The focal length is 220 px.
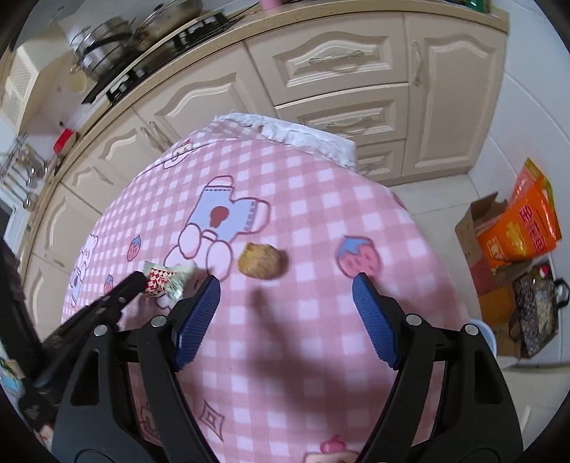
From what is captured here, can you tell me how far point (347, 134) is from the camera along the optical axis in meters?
0.660

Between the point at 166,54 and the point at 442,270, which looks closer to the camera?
the point at 442,270

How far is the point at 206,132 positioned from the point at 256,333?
0.255 meters

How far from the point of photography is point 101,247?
0.241m

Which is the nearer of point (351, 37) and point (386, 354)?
point (386, 354)

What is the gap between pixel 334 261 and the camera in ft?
0.437

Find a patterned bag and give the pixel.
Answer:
(534, 313)

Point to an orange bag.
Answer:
[523,224]

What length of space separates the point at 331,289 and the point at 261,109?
585mm

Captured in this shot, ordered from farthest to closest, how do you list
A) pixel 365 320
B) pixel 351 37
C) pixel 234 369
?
pixel 351 37 → pixel 234 369 → pixel 365 320

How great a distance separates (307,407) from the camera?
9.2cm

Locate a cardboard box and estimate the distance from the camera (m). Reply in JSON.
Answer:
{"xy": [473, 243], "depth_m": 0.565}

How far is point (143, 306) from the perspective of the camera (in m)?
0.164

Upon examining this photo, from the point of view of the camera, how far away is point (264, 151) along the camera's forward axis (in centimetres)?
20.5

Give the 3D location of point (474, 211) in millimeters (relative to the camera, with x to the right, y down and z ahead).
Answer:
(698, -31, 593)

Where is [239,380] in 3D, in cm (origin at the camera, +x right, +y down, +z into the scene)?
(-3.0, 10.3, 11.1)

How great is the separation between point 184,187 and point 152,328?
185mm

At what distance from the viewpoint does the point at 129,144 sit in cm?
62.3

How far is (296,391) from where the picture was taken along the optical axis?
0.327 ft

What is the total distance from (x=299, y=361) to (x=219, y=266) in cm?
9.0
